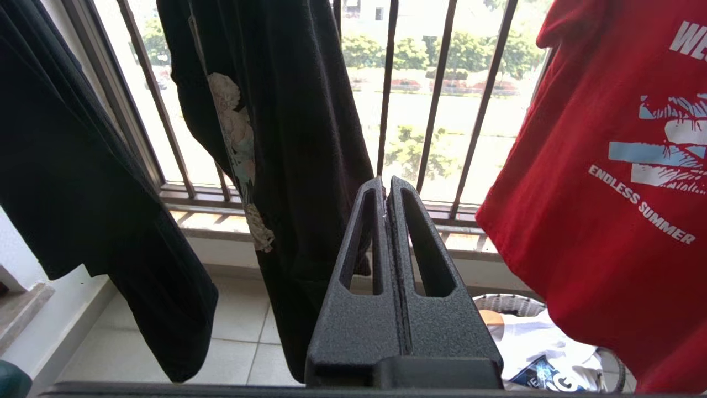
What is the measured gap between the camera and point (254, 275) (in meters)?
1.366

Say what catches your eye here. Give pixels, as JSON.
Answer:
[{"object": "laundry basket", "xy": [505, 304]}]
